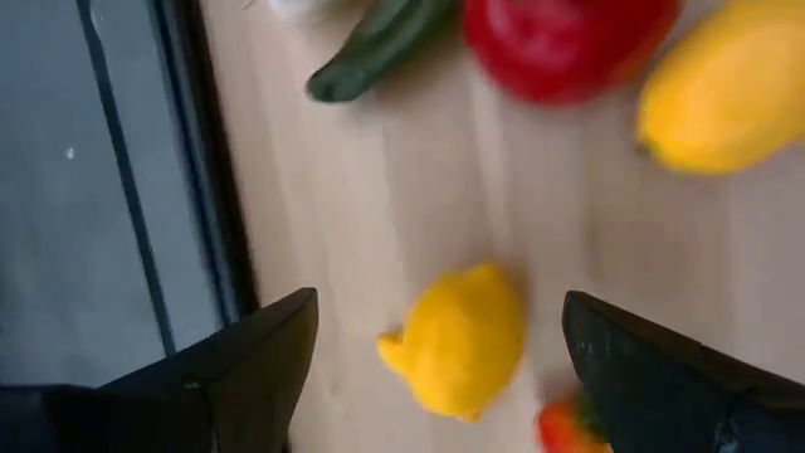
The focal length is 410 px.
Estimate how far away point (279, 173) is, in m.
0.240
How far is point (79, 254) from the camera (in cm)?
32.9
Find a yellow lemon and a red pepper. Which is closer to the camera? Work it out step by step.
Yellow lemon: pixel (454, 351), depth ≈ 16.5 cm
Red pepper: pixel (557, 48), depth ≈ 12.5 cm
Compare the depths: 12.5 < 16.5
Closer to the camera: red pepper
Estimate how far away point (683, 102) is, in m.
0.129
